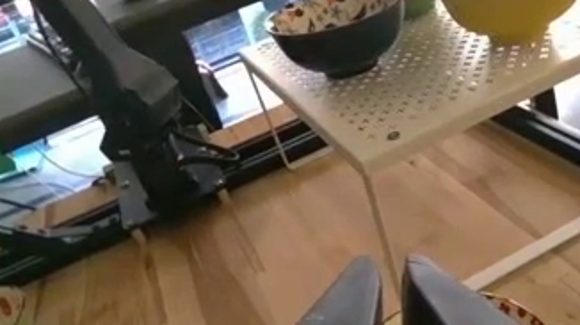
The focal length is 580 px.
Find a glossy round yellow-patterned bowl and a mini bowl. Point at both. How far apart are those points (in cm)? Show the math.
Glossy round yellow-patterned bowl: pixel (509, 13), depth ≈ 41.0 cm
Mini bowl: pixel (335, 29), depth ≈ 43.0 cm
Difference in the image plane ≈ 12.4 cm
Depth difference = 43.0 − 41.0 = 2.0 cm
Straight-line distance = √(difference in the image plane² + depth difference²) = √(12.4² + 2.0²) = 12.6 cm
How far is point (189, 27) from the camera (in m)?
1.064
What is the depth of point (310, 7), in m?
0.510
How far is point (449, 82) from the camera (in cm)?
42.7
